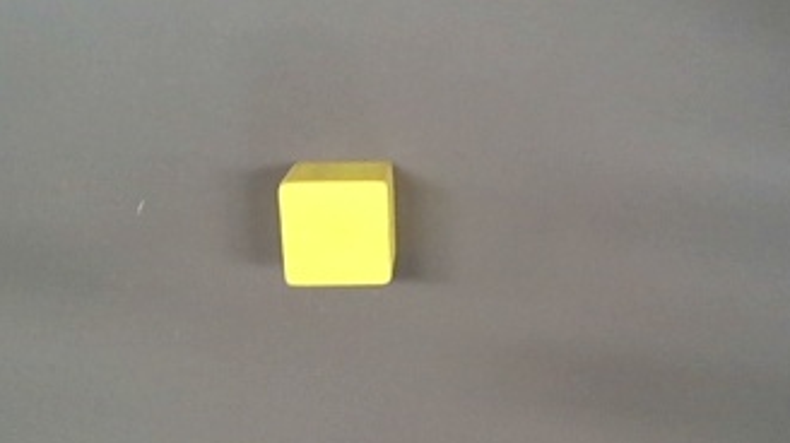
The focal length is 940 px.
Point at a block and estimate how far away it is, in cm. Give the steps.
Position in the image: (340, 220)
Opposite edges: (280, 225), (396, 225)
Apparent span = 396 - 280 = 116 px
Physical span ≈ 5.2 cm
Distance = focal length × physical span / apparent span = 940 × 5.2 / 116 = 42.1 cm
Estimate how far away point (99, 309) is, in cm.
49.1
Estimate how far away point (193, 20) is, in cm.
44.4
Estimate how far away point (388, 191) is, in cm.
42.9
